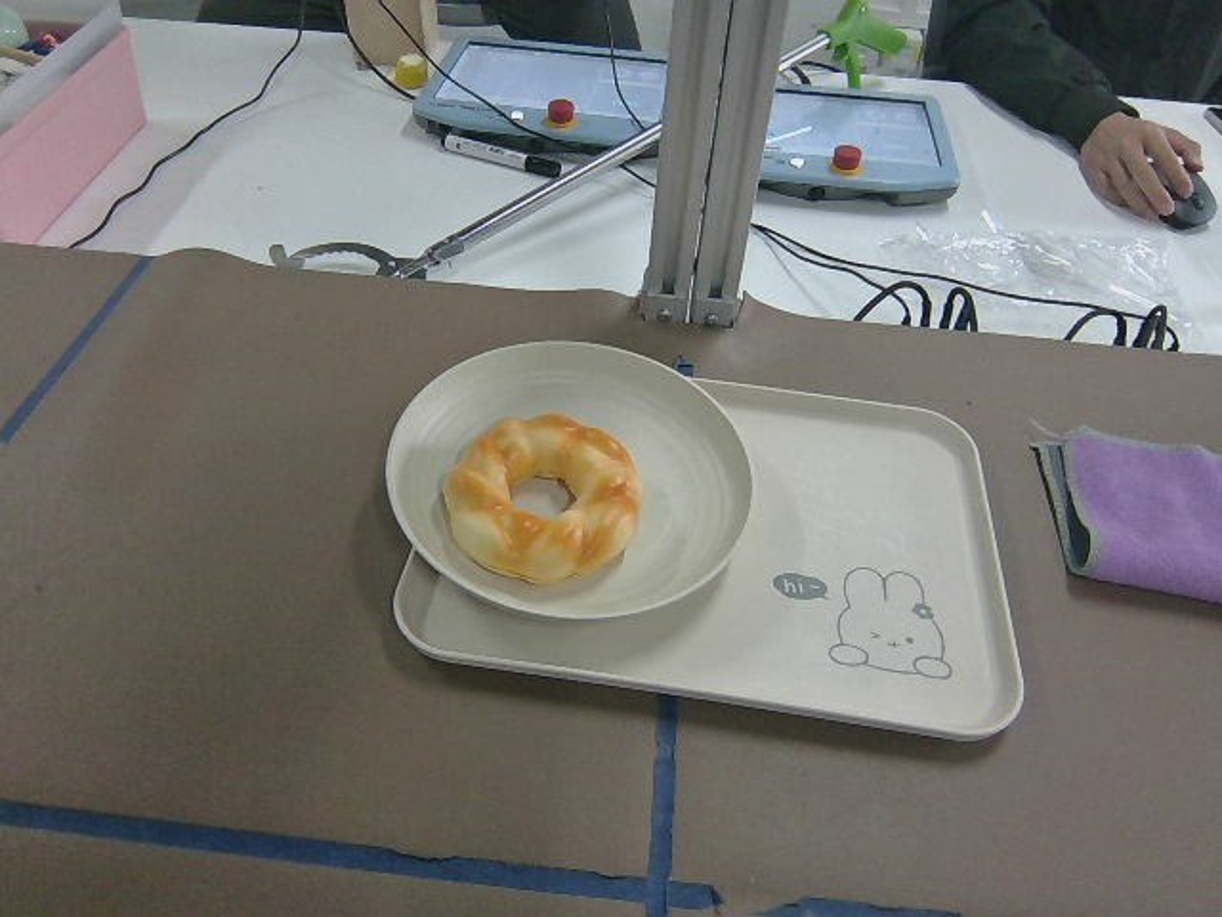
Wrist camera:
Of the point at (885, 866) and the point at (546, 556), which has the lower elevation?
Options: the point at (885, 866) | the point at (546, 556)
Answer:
the point at (885, 866)
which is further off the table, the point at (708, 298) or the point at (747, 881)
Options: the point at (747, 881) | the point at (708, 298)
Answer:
the point at (708, 298)
